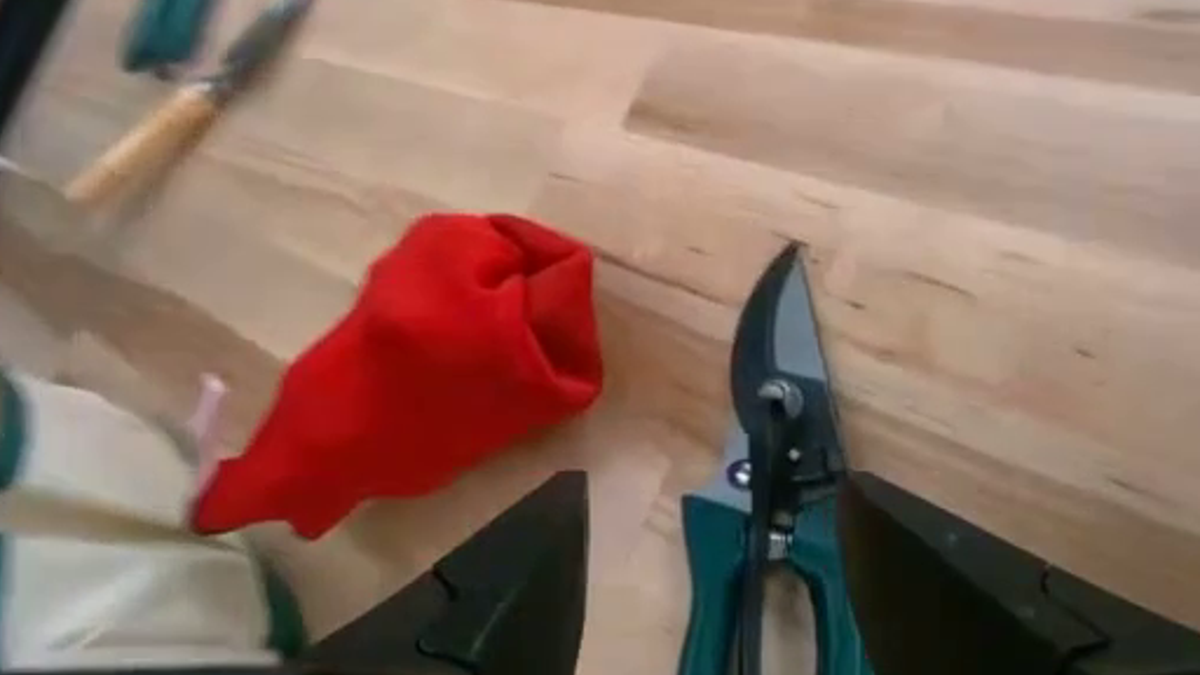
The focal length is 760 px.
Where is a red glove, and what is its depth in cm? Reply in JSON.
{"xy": [455, 366], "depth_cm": 20.4}
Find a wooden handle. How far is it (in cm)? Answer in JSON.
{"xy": [167, 130], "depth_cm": 39.6}
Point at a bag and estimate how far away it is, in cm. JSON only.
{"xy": [59, 575], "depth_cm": 23.3}
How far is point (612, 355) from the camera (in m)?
0.25
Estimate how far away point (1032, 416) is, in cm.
18.6
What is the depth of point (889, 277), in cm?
21.1
